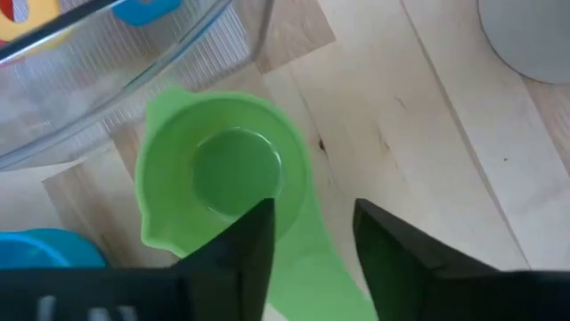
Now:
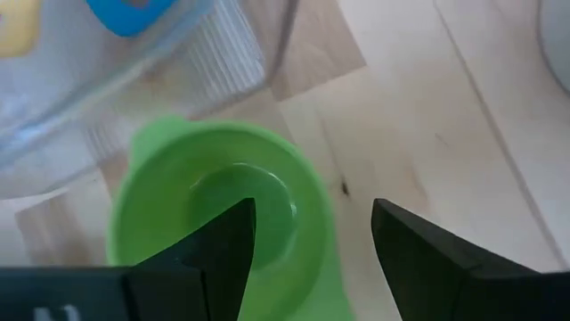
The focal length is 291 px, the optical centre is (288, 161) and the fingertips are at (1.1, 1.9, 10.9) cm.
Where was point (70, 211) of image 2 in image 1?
[90, 178]
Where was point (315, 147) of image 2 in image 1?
[295, 110]
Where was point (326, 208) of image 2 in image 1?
[307, 163]
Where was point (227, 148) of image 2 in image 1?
[224, 115]
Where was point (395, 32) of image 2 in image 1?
[360, 10]
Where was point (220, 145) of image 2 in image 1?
[219, 112]
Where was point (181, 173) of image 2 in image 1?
[185, 137]
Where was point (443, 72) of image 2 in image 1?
[400, 44]
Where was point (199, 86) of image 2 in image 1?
[194, 64]
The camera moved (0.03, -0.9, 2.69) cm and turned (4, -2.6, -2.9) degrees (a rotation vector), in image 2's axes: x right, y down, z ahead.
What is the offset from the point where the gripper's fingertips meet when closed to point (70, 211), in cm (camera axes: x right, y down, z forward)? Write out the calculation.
In image 1: (90, 178)
Lens distortion: small
Without the rotation = (90, 178) rotated by (-4, 2.6, 2.9) degrees = (107, 188)
Parallax in x = 107 - 70 = 37 px
Pixels from centre = 107 - 288 = -181 px
Depth = (focal length * move right - pixels from centre * move ahead) / parallax = (291 * 0.03 - (-181) * 2.69) / 37 = (8.73 - (-486.89)) / 37 = 495.62 / 37 = 13.4 cm
Right of the camera ~ -10.2 cm
Down from the camera ~ 2.3 cm
Offset = (right, down, depth) - fingertips = (-10.2, 2.3, 13.4) - (1.1, 1.9, 10.9) = (-11.3, 0.4, 2.5) cm
Between the fingers? no
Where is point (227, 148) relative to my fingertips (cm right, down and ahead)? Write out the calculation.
In image 1: (224, 115)
Lens distortion: small
Without the rotation = (224, 115) rotated by (-4, 2.6, 2.9) degrees = (240, 133)
Parallax in y = 133 - 148 = -15 px
Pixels from centre = 133 - 161 = -28 px
Depth = (focal length * move down - pixels from centre * move ahead) / parallax = (291 * (-0.9) - (-28) * 2.69) / (-15) = (-261.9 - (-75.32)) / (-15) = -186.58 / (-15) = 12.4 cm
Right of the camera = (x - centre x) * depth / focal length = (227 - 288) * 12.4 / 291 = -2.6 cm
Down from the camera = (y - centre y) * depth / focal length = (148 - 161) * 12.4 / 291 = -0.6 cm
Offset = (right, down, depth) - fingertips = (-2.6, -0.6, 12.4) - (1.1, 1.9, 10.9) = (-3.7, -2.5, 1.5) cm
Between the fingers? no
